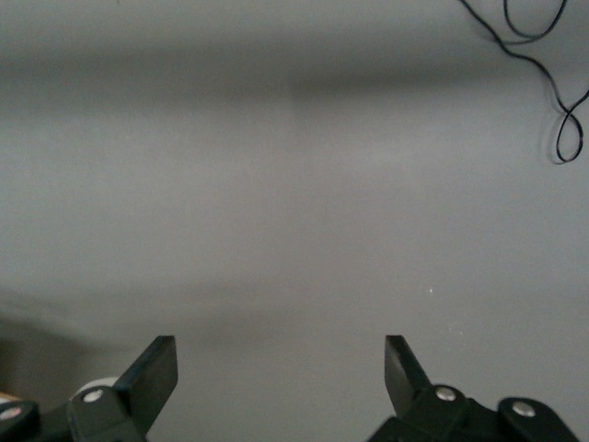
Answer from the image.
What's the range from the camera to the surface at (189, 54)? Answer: 53.4 centimetres
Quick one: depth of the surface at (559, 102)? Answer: 52.0 centimetres
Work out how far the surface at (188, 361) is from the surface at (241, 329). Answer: 10.9 centimetres
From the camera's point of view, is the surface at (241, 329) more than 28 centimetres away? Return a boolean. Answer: True
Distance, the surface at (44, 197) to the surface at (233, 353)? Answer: 39.8 centimetres
